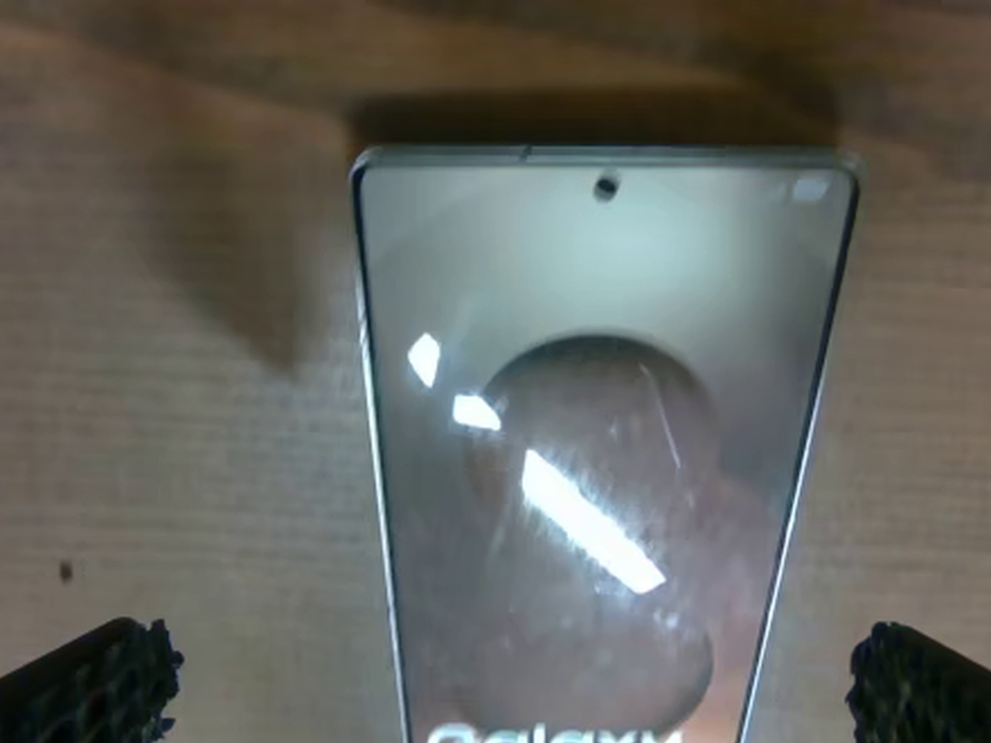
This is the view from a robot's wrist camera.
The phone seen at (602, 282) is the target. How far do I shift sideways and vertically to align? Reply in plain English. Just 1.5 centimeters to the right and 3.9 centimeters up.
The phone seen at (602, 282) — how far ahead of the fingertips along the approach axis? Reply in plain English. Estimated 4.2 centimeters.
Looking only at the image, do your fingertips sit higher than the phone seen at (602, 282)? No.
